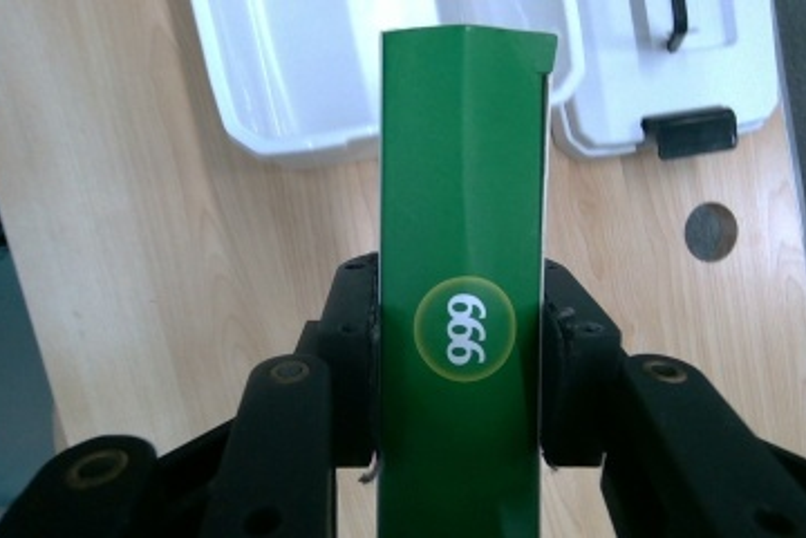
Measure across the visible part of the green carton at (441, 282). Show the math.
Actual size ≈ 2.7 cm
Edge pixels: (381, 281), (540, 284)
Apparent size = sqrt((540 - 381)^2 + (284 - 281)^2) = 159 px
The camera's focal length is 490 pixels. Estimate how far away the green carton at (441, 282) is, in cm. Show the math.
Distance = focal length * actual size / apparent size = 490 * 2.7 / 159 = 8.3 cm
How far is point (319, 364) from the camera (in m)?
0.07
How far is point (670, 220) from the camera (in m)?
0.39
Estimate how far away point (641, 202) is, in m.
0.39
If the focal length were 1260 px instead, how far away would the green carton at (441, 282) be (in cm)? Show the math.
Distance = focal length * actual size / apparent size = 1260 * 2.7 / 159 = 21.4 cm
